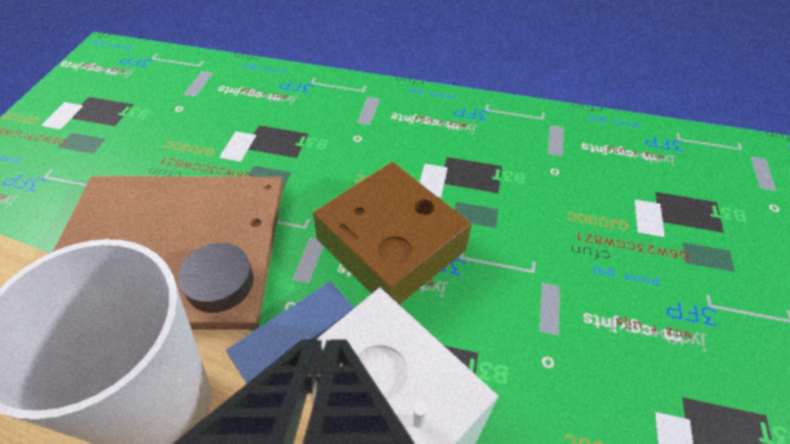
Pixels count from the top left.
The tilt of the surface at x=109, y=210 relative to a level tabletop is 0 degrees.
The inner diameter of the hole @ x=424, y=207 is 0.6in.
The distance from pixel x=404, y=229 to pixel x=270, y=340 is 4.6in.
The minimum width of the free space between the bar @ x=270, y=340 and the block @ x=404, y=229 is 0.7in.
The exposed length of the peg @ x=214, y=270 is 0.6in.
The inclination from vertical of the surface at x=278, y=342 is 90 degrees.
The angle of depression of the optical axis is 52 degrees.
